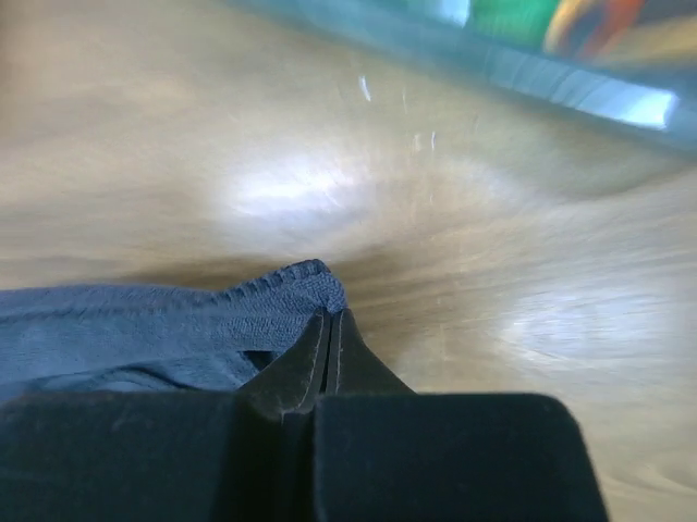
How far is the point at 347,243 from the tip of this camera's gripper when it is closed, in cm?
6.4

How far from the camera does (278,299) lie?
15.3 cm

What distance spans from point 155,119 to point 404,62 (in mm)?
127

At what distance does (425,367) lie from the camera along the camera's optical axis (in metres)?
0.207

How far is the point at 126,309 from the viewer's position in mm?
187

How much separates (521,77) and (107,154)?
0.207 meters

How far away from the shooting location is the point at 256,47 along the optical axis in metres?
0.200

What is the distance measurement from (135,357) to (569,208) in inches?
8.01

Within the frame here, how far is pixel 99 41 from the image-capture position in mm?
215

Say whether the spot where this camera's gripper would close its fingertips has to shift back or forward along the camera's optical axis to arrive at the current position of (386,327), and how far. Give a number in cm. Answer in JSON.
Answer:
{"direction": "forward", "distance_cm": 5.9}

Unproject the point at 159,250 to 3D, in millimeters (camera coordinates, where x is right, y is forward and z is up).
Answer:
(-102, 226, 7)

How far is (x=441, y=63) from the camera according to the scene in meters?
0.186

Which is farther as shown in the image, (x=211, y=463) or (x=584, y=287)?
(x=584, y=287)

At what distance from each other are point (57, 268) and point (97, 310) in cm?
7.1

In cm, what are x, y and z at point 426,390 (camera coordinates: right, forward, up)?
(3.7, 20.9, -6.3)

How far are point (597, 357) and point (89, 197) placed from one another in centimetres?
26.7

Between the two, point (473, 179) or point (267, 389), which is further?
point (473, 179)

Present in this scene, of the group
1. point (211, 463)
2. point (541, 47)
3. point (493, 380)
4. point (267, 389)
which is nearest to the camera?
point (211, 463)

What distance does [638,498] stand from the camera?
0.197 meters

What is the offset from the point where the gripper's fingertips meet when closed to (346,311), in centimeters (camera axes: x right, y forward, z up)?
(0.4, -0.5, 0.3)

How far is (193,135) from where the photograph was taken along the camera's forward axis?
0.213 meters

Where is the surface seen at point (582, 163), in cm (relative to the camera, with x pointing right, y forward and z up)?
(9.8, 18.1, 4.3)

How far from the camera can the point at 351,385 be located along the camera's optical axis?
8.3 cm

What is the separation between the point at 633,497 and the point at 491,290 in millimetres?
118

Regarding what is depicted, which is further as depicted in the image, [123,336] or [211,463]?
[123,336]

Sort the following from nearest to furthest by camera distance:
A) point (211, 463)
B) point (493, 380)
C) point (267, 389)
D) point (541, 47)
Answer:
point (211, 463)
point (267, 389)
point (541, 47)
point (493, 380)

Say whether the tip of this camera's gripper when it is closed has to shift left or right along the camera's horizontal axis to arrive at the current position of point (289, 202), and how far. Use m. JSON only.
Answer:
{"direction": "left", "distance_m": 0.024}
